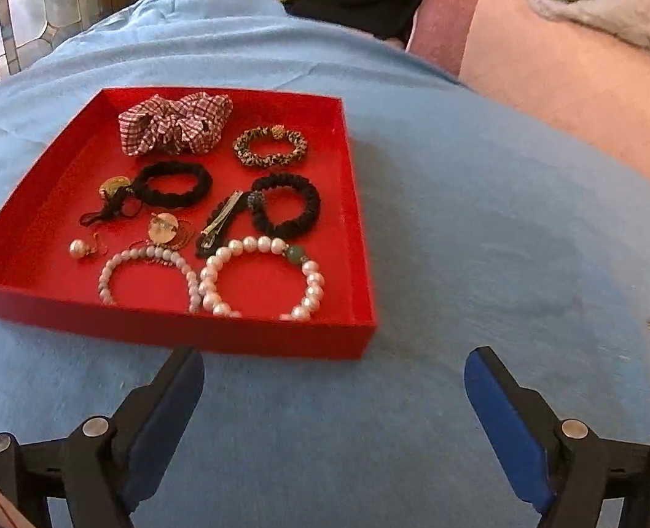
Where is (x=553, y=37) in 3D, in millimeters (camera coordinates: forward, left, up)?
(420, -350, 345)

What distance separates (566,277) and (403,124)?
0.227 m

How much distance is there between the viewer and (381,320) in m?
0.208

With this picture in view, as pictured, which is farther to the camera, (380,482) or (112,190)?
(112,190)

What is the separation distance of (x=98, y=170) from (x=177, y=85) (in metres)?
0.171

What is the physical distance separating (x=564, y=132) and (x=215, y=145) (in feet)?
1.579

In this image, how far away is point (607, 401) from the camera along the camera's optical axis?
0.177 metres

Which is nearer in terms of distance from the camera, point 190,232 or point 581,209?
point 190,232

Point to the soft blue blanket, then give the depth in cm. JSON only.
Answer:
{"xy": [463, 222], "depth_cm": 27.5}

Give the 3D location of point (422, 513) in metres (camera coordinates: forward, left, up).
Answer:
(0.136, -0.042, -0.111)

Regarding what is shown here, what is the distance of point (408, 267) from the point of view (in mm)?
238

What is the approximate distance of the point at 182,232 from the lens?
22.2cm

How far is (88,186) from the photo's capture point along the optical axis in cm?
24.2

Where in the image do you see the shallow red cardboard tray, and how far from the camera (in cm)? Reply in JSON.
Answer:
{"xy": [51, 166], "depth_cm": 22.6}

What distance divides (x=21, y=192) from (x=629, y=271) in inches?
19.42

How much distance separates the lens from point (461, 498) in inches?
5.55

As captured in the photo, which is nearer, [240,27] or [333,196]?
[333,196]

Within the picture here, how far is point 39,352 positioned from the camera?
0.514 feet

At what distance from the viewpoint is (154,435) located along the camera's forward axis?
0.072 m
